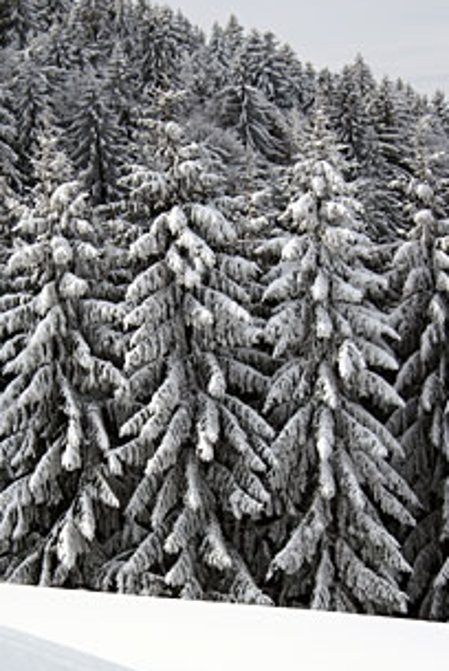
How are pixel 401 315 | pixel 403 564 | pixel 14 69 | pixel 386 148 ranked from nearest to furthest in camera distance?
pixel 403 564 → pixel 401 315 → pixel 386 148 → pixel 14 69

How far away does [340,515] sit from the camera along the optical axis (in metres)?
23.4

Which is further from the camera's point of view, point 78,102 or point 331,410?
point 78,102

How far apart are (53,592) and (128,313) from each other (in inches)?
289

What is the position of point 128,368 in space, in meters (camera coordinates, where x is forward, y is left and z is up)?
(23.77, 2.22, -0.77)

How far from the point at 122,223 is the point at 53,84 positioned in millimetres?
48200

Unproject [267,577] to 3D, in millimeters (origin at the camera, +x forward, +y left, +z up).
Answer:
(23645, -1020, -5676)

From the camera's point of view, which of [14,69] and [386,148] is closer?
[386,148]

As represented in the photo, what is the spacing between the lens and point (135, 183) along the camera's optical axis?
25.3 metres

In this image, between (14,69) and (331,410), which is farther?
(14,69)

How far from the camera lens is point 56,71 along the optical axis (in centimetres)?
7422

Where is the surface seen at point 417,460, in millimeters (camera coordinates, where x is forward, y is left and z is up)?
(26970, -5078, -3308)

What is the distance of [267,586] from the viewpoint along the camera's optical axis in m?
25.6

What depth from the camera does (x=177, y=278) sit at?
77.8 ft

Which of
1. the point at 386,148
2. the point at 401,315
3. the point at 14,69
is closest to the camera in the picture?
the point at 401,315

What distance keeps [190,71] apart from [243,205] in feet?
174

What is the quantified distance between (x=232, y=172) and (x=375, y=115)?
24.6m

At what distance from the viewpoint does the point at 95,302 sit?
82.3 feet

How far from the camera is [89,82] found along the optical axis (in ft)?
186

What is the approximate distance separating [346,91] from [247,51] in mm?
13582

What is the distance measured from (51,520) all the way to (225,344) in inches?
246

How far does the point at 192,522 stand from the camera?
2318 cm

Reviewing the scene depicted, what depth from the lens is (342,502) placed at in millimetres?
23497
